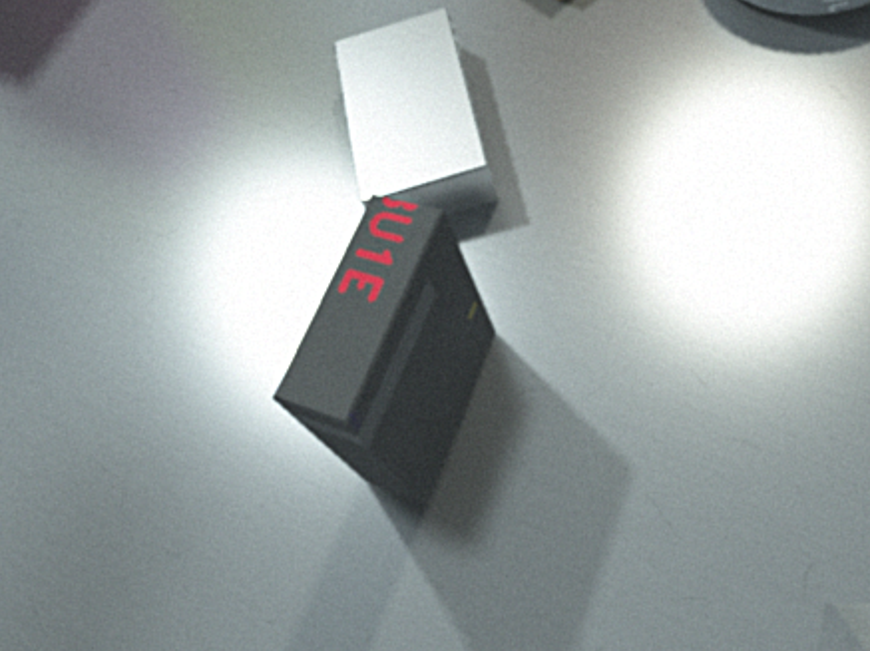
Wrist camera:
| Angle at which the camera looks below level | 62 deg |
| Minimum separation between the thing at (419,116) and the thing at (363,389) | 0.041 meters |
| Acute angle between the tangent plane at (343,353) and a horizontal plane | 0 deg |
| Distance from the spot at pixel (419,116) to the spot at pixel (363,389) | 0.144 meters |
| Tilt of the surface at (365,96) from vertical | 90 deg |
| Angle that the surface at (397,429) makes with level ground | 90 deg |
